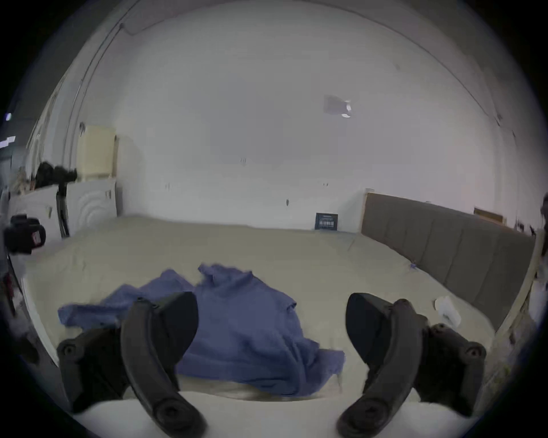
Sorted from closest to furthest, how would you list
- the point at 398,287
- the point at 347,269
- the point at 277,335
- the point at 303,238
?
the point at 277,335 < the point at 398,287 < the point at 347,269 < the point at 303,238

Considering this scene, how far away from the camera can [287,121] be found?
1.040 meters

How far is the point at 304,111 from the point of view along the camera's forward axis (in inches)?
40.23

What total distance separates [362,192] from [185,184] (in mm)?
1400

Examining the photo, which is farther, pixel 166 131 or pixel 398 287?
pixel 166 131

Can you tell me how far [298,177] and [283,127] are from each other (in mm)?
386

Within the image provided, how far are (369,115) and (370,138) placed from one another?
0.204 m

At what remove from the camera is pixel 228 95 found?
3.219 feet

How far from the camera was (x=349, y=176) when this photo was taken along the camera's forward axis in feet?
3.701

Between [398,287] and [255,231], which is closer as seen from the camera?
[398,287]

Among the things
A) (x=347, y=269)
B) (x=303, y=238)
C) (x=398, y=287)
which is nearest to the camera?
(x=398, y=287)

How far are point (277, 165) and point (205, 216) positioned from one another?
664 mm

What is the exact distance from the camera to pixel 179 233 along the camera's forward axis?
2.795 feet

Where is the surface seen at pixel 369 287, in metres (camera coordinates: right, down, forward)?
(0.320, 0.229, 0.452)

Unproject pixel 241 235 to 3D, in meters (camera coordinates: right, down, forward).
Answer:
(-0.190, 0.095, 0.925)

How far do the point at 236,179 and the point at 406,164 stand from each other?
1.473 metres

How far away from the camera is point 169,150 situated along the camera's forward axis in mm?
1069

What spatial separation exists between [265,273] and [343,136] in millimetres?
1119

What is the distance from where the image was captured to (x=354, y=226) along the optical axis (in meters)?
1.210

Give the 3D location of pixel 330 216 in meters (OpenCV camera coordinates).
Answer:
(0.428, -0.023, 1.193)

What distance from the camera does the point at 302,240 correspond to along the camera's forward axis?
917 mm

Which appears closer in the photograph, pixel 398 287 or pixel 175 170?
pixel 398 287

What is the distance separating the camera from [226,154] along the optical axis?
109.1cm
